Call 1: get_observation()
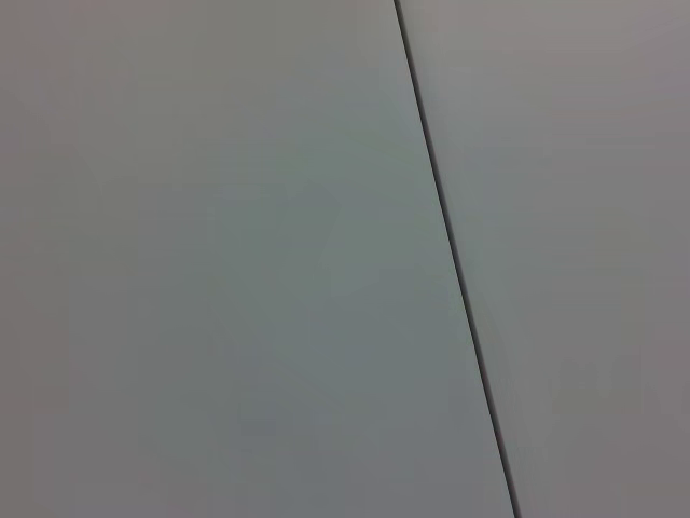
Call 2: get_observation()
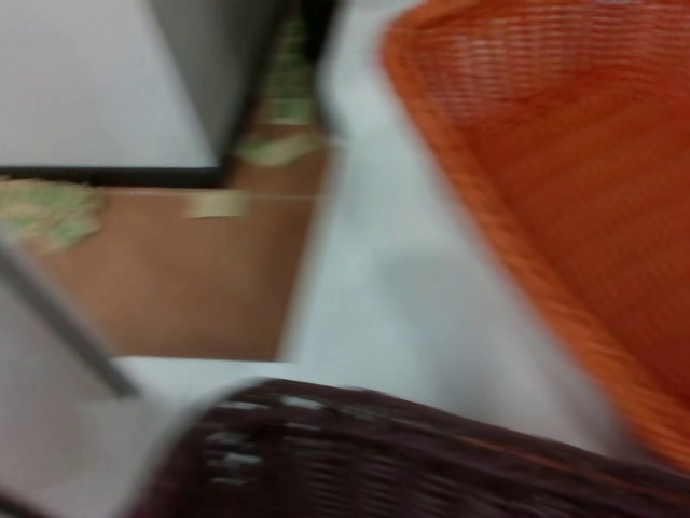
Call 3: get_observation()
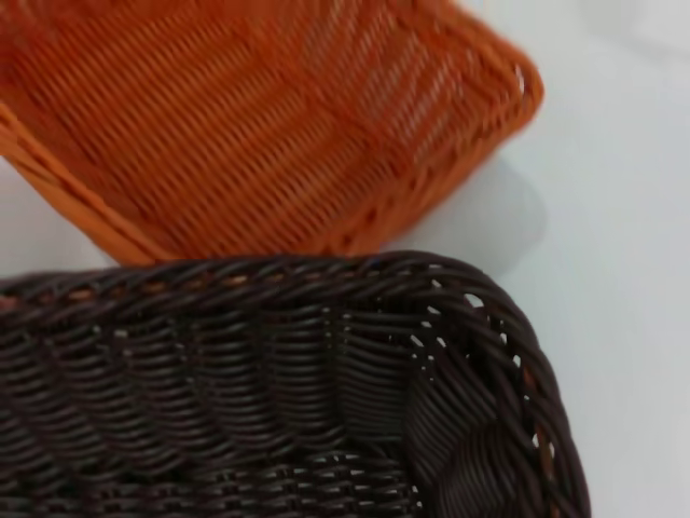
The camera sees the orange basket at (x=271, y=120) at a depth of forty-one centimetres.
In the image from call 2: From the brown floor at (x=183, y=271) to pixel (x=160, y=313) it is eleven centimetres.
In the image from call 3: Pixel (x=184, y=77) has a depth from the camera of forty-two centimetres.
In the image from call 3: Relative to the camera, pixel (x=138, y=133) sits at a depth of forty centimetres.
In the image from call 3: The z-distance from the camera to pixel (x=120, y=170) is thirty-eight centimetres.
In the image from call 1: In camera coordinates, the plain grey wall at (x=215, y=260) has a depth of thirty-one centimetres.
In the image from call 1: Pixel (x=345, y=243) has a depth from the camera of thirty-three centimetres.
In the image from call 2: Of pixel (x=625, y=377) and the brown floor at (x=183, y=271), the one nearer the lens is pixel (x=625, y=377).
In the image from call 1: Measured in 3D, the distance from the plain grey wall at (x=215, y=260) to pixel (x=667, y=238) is twenty-three centimetres.
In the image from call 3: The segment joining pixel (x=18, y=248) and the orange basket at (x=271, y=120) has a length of sixteen centimetres.
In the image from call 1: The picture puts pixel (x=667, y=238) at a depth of thirty-five centimetres.
